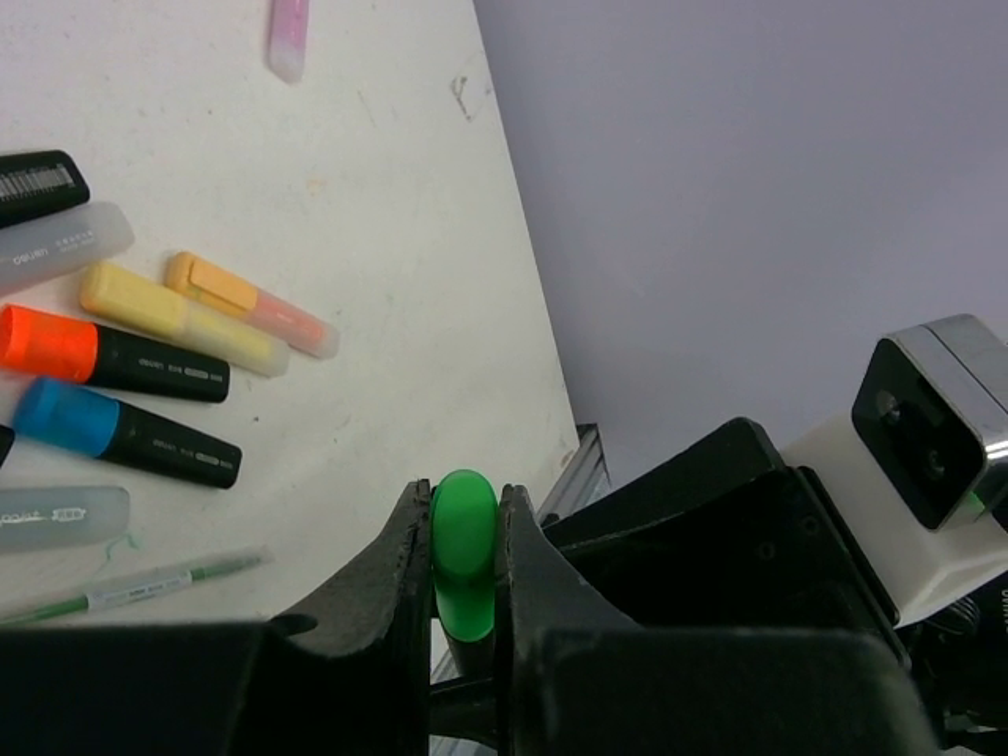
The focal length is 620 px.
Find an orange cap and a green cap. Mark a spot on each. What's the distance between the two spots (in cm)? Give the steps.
Orange cap: pixel (51, 345), depth ≈ 24.8 cm
Green cap: pixel (463, 507), depth ≈ 12.7 cm
Difference across the image ≈ 18.3 cm
Depth difference = 24.8 - 12.7 = 12.1 cm
Straight-line distance = sqrt(difference across the image^2 + depth difference^2) = sqrt(18.3^2 + 12.1^2) = 21.9 cm
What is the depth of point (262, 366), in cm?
35.1
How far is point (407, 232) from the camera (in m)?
0.511
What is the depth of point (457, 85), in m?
0.614
